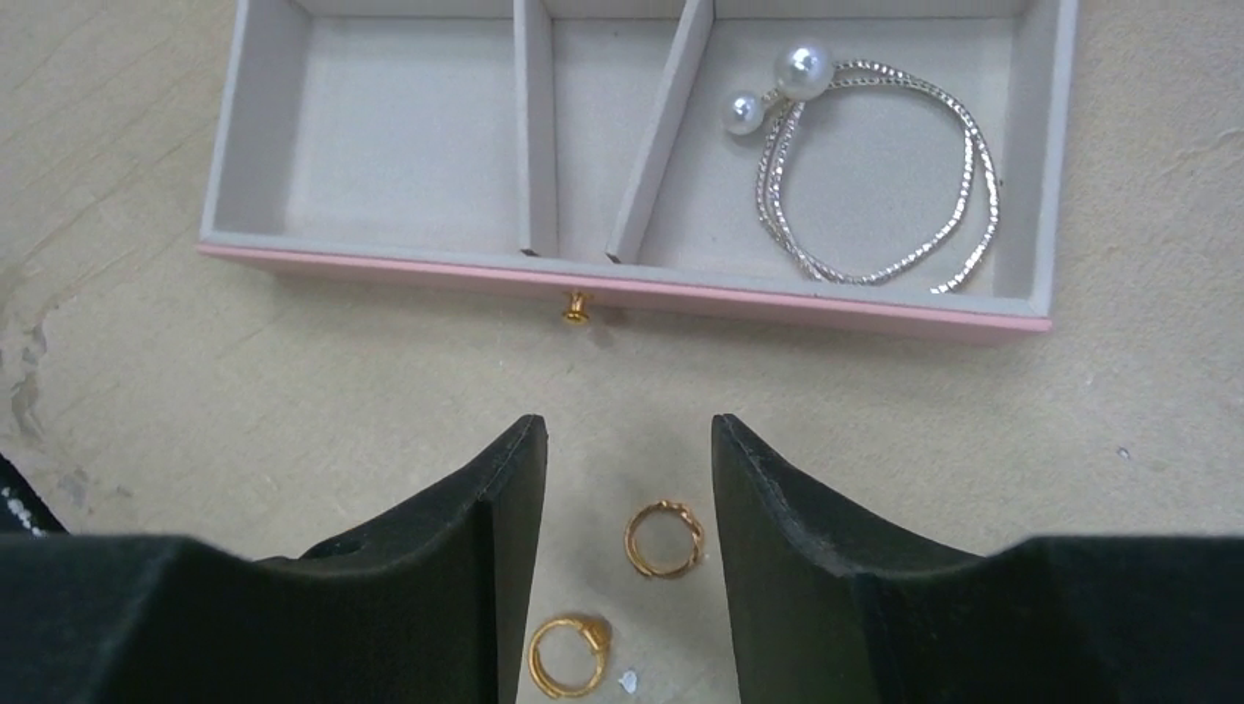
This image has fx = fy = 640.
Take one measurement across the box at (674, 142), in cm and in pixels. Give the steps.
True size ≈ 21.8 cm
Edge pixels: (223, 106), (1059, 174)
Size in the image = sqrt((1059 - 223)^2 + (174 - 106)^2) = 839 px
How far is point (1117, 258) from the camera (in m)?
0.161
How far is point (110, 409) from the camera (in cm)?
21.4
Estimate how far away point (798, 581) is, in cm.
7.0
